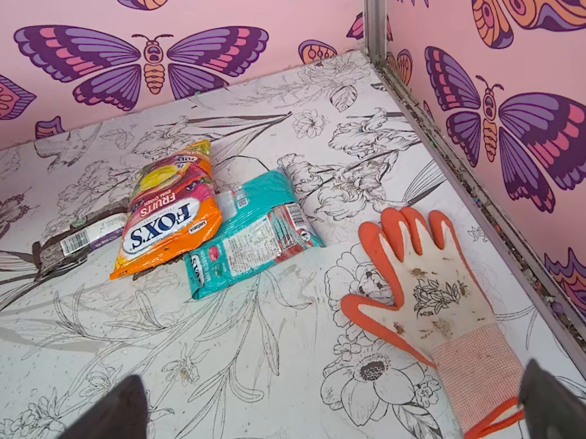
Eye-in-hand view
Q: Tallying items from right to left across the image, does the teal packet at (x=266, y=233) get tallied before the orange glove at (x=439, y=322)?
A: No
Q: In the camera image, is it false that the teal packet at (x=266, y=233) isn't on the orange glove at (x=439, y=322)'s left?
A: Yes
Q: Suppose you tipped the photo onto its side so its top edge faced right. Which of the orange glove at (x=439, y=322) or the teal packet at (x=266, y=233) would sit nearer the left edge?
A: The orange glove
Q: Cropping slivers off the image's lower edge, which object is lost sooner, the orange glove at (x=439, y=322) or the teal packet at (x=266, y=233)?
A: The orange glove
